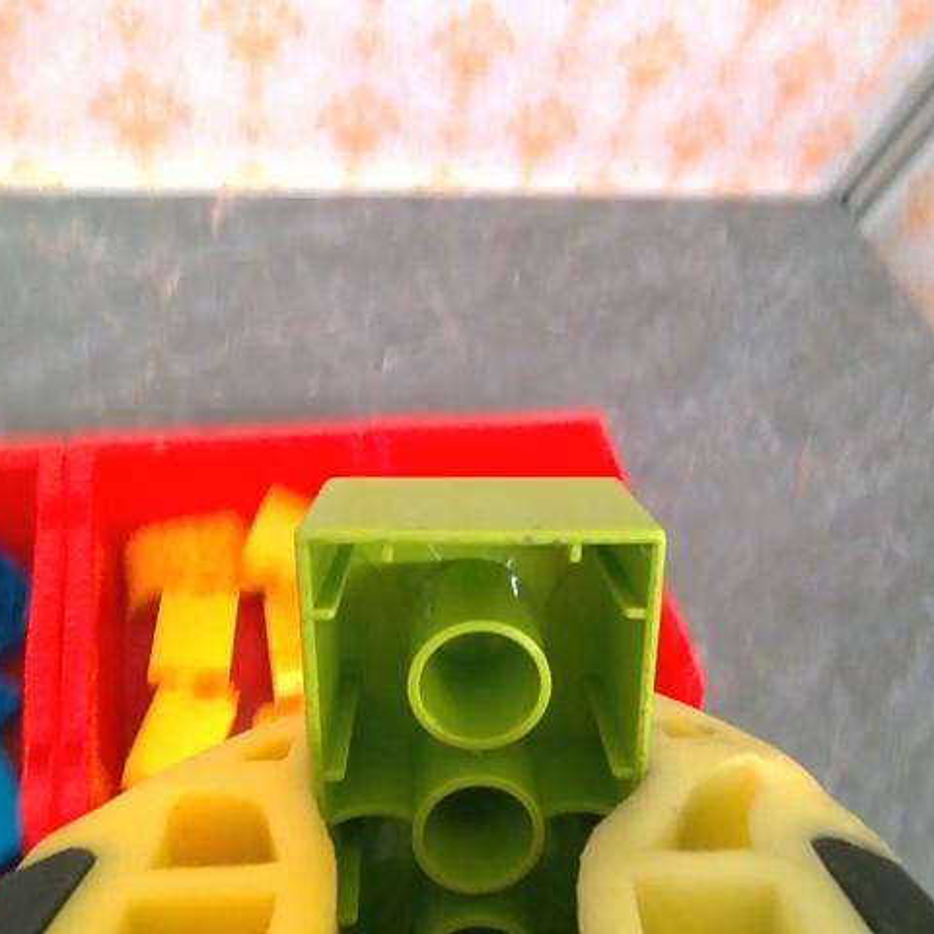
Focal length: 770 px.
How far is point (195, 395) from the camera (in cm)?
42.3
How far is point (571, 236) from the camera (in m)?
0.58
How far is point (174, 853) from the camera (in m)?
0.07
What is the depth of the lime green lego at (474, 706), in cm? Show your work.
Physical size ≈ 3.2 cm
Endpoints: (306, 706), (650, 706)
Apparent size = 650 - 306 = 344 px
Distance from the camera = focal length · physical size / apparent size = 770 · 3.2 / 344 = 7.2 cm
